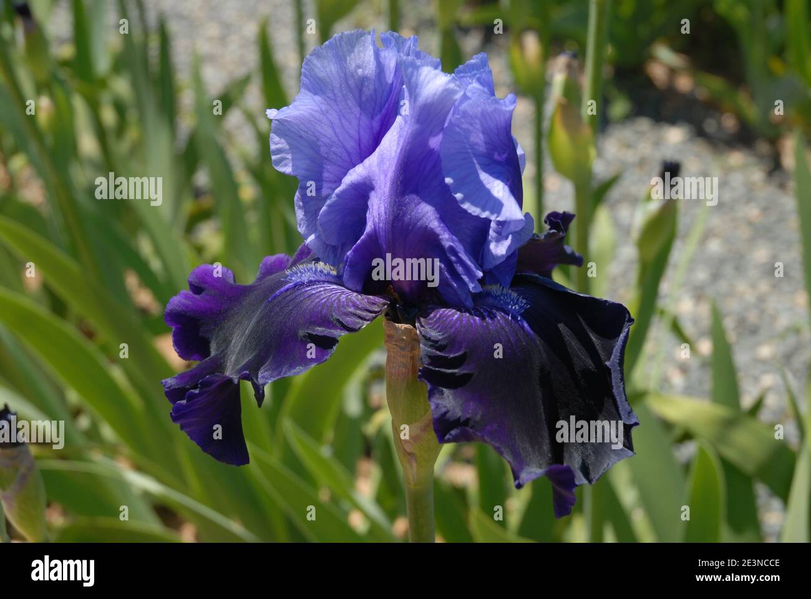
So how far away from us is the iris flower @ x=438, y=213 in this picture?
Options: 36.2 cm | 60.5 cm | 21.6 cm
36.2 cm
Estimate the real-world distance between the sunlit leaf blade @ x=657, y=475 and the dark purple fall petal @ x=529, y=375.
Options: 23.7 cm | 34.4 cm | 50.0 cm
23.7 cm
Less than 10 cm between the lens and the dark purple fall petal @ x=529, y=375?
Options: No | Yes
No
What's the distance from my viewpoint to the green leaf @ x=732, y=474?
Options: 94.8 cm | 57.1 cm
57.1 cm
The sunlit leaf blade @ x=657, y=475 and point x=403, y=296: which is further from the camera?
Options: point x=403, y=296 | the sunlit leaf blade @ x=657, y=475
the sunlit leaf blade @ x=657, y=475
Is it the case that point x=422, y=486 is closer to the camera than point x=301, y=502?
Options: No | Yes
Yes
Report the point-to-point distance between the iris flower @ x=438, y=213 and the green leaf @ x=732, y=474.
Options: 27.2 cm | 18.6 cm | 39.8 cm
27.2 cm
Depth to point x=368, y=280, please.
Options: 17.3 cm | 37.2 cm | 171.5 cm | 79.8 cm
37.2 cm
